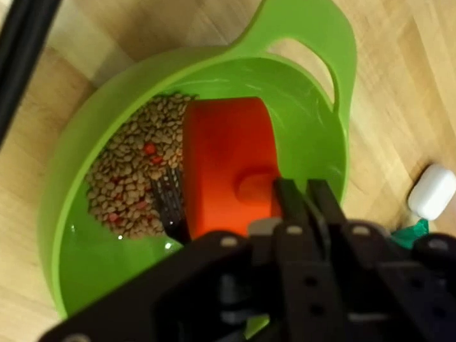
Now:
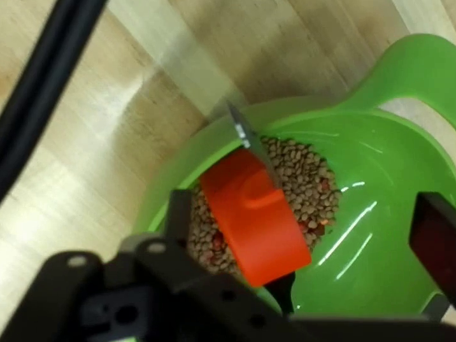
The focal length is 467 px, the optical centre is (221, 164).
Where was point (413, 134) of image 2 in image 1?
[293, 72]
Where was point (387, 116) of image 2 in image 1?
[272, 58]
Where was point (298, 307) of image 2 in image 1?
hidden
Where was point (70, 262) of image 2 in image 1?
on the gripper
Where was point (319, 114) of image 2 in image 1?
[218, 62]
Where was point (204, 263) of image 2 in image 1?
[111, 227]
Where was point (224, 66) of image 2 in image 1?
[102, 25]
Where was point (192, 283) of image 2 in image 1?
on the gripper
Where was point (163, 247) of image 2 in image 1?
on the gripper
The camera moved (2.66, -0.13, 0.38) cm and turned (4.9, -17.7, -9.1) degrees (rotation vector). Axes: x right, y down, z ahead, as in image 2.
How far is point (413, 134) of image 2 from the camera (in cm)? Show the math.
In image 1: (293, 72)
Lens distortion: small
Without the rotation = (293, 72) rotated by (-4.9, 17.7, 9.1) degrees = (463, 131)
Disparity in x = 463 - 413 = 50 px
Pixels from centre = 463 - 221 = 242 px
Depth = (focal length * move right - pixels from centre * move ahead) / disparity = (467 * 2.66 - 242 * 0.38) / 50 = (1242.22 - 91.96) / 50 = 1150.26 / 50 = 23.0 cm
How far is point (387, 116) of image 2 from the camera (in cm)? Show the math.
In image 1: (272, 58)
Lens distortion: small
Without the rotation = (272, 58) rotated by (-4.9, 17.7, 9.1) degrees = (440, 114)
Disparity in x = 440 - 387 = 53 px
Pixels from centre = 440 - 221 = 219 px
Depth = (focal length * move right - pixels from centre * move ahead) / disparity = (467 * 2.66 - 219 * 0.38) / 53 = (1242.22 - 83.22) / 53 = 1159 / 53 = 21.9 cm
